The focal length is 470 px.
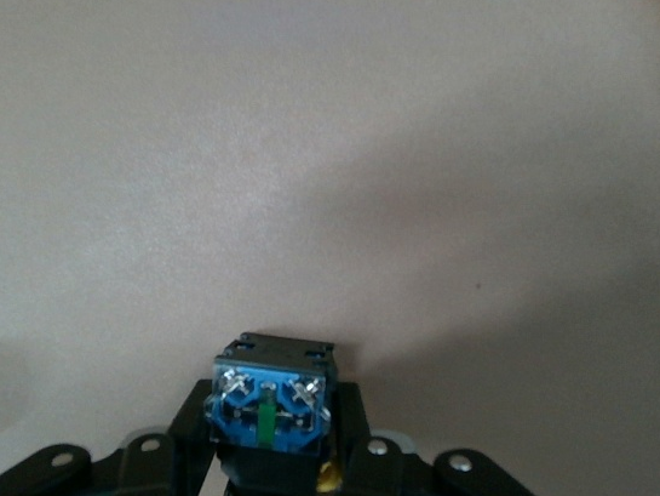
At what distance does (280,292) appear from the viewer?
0.160 meters

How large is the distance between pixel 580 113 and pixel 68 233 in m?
0.177

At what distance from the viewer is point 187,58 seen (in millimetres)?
154

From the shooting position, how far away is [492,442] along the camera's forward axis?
0.514 ft

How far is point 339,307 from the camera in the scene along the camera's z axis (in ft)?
0.518

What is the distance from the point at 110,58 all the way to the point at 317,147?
0.080m

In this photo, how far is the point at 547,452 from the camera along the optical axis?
155mm

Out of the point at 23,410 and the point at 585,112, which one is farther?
the point at 23,410

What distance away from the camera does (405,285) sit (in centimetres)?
15.4

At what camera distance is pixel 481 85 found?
0.471ft

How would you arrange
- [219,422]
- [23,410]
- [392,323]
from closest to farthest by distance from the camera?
[219,422] → [392,323] → [23,410]

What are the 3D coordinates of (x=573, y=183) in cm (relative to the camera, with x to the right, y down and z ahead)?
(7.3, -1.9, 14.4)

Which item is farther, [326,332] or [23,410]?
[23,410]

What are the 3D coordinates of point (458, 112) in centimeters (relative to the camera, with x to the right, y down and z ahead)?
(4.0, -4.2, 14.5)

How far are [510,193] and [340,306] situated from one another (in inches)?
2.54

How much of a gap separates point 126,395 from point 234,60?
12.7cm

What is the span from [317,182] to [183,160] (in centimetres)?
4.8

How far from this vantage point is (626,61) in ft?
0.451

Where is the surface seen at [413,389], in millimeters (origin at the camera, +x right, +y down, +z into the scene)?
(28, 47, 158)

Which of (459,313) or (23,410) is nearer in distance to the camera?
(459,313)

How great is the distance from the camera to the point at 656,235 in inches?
5.60

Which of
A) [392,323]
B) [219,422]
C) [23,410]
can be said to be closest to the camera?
[219,422]

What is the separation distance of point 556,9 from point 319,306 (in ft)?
0.381
